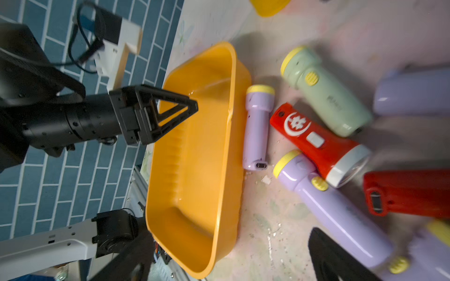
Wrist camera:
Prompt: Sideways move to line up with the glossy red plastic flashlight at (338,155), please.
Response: I'd say 4.4 inches right.

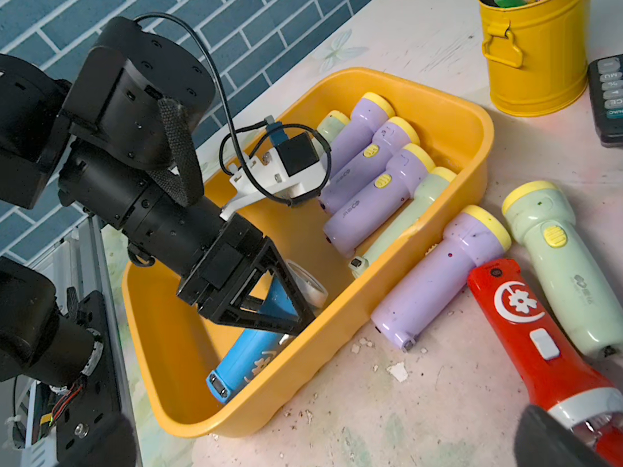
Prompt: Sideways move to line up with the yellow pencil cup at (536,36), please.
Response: I'd say 7.5 inches right.

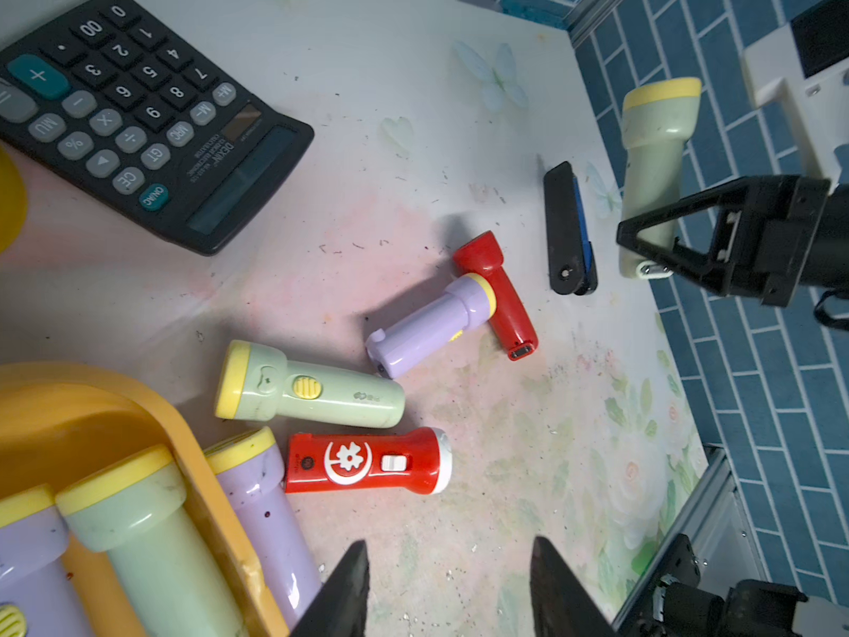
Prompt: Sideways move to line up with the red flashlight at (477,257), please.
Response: I'd say 1.0 inches right.

